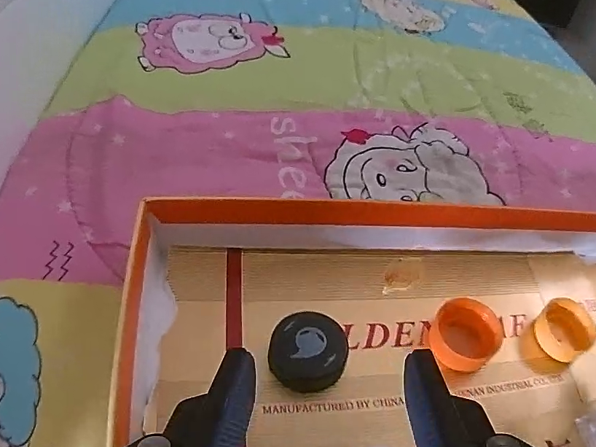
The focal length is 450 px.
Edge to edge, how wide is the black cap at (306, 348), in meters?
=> 0.028
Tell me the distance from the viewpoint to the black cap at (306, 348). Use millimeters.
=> 159
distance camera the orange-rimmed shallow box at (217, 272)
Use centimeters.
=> 18.5
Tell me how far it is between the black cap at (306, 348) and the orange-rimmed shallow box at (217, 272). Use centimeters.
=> 5.4
